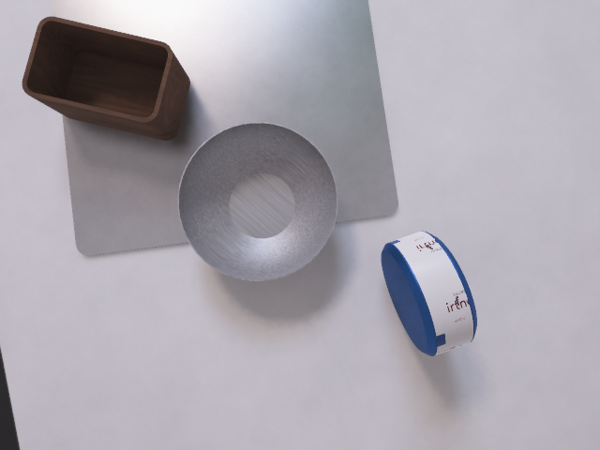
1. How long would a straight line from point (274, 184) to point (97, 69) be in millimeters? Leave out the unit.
177
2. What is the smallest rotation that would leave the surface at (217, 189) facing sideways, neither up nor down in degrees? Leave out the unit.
56
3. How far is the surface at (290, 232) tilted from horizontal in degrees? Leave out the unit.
30
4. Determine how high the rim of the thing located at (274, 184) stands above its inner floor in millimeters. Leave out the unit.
36
